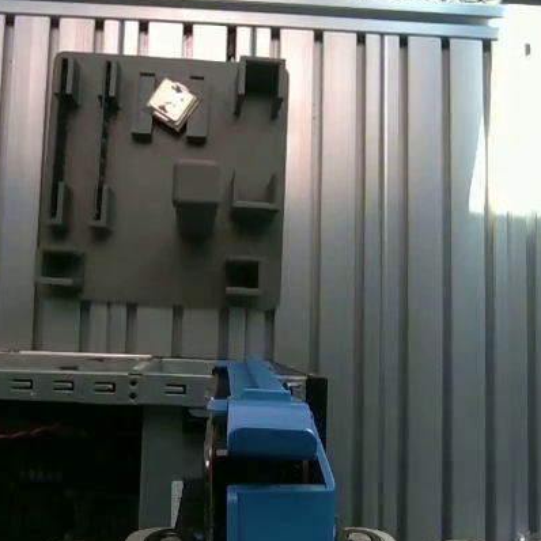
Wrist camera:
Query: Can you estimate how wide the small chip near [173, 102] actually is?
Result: Somewhere near 3.6 cm.
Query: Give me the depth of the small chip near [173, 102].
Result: Roughly 45.9 cm.
